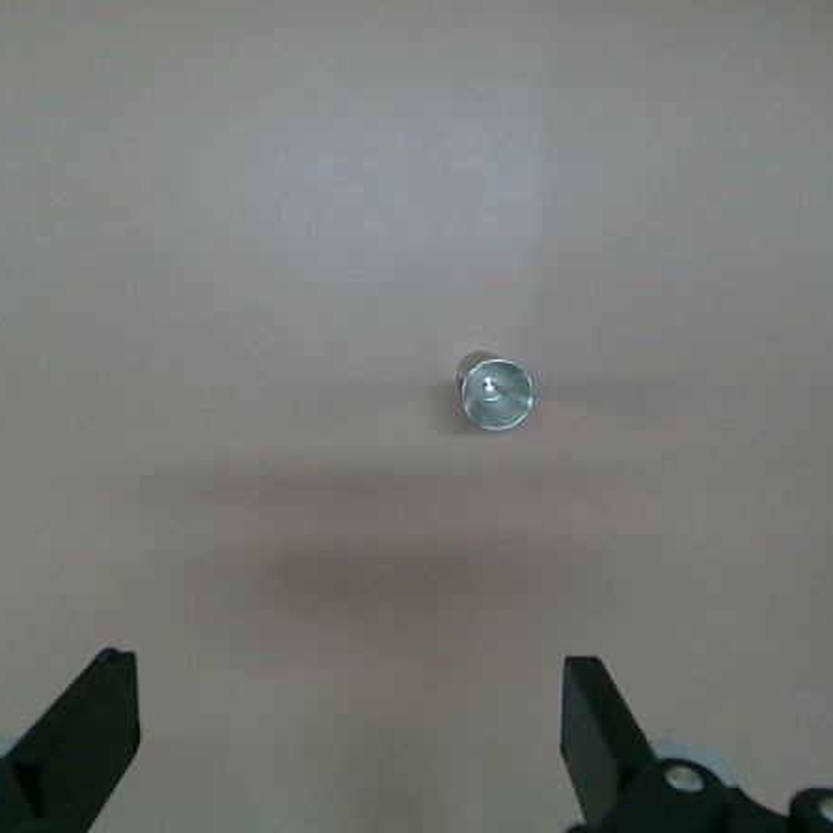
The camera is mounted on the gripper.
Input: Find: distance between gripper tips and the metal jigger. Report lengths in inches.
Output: 14.9 inches
